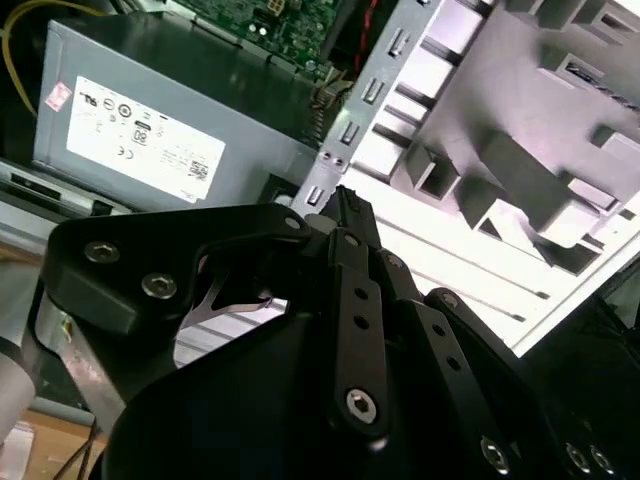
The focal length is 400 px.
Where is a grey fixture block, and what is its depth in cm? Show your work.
Position in the image: (556, 212)
Edges: (520, 208), (551, 172)
Span in pixels = sqrt((551 - 520)^2 + (208 - 172)^2) = 48 px
Actual span ≈ 3.0 cm
Distance from the camera = focal length * actual span / span in pixels = 400 * 3.0 / 48 = 25.0 cm
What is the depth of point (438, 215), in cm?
40.1
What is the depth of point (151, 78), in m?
0.193
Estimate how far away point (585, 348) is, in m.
1.557
